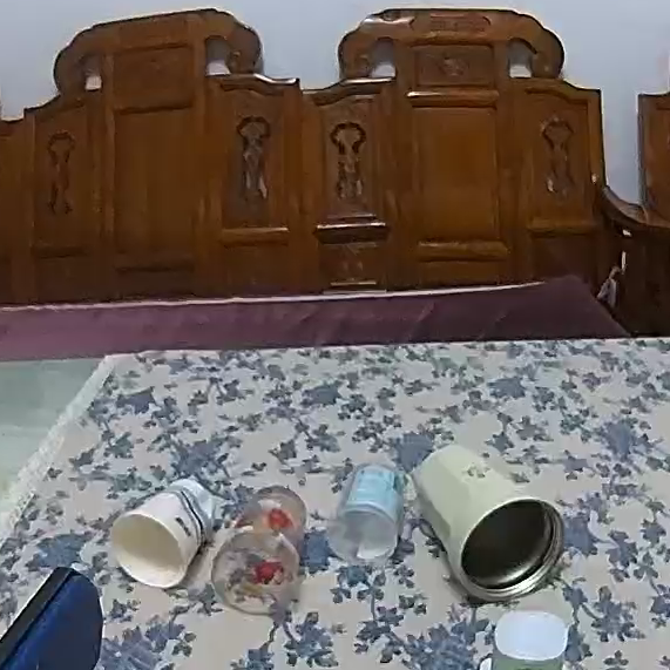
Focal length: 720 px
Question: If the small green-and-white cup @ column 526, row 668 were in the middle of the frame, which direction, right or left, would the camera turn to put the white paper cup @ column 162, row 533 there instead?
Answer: left

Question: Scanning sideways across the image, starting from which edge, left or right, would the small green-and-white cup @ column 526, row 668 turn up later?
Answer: left

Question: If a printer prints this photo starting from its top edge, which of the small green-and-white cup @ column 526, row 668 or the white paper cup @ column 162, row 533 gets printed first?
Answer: the white paper cup

